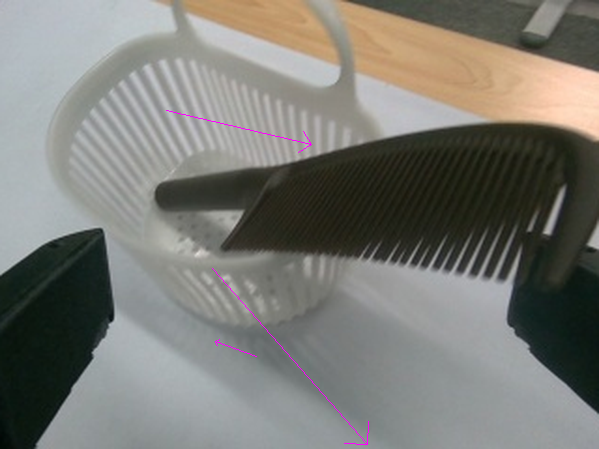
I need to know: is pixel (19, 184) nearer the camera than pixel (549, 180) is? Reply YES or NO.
NO
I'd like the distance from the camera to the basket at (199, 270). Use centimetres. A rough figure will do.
approx. 13 centimetres
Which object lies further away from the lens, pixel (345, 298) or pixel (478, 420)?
pixel (345, 298)
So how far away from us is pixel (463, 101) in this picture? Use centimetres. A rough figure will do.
approx. 31 centimetres
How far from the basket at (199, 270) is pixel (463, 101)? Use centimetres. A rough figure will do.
approx. 25 centimetres
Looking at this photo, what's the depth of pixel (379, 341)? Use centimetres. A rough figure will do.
approx. 21 centimetres
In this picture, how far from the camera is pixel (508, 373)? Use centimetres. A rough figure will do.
approx. 20 centimetres
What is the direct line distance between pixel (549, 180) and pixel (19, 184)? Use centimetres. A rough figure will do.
approx. 31 centimetres
